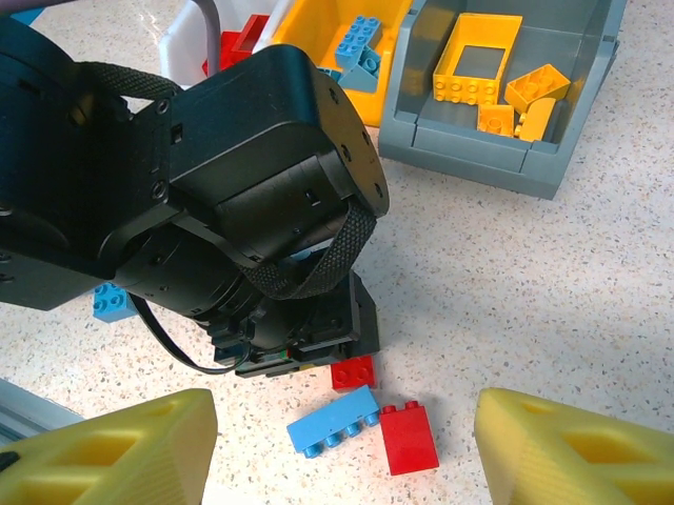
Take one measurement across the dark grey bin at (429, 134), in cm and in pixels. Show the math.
Actual span ≈ 14.9 cm
Edge pixels: (394, 61), (592, 100)
Span in the image = sqrt((592 - 394)^2 + (100 - 61)^2) = 202 px
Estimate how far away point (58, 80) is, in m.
0.13
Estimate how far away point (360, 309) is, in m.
0.27
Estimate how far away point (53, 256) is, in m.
0.12
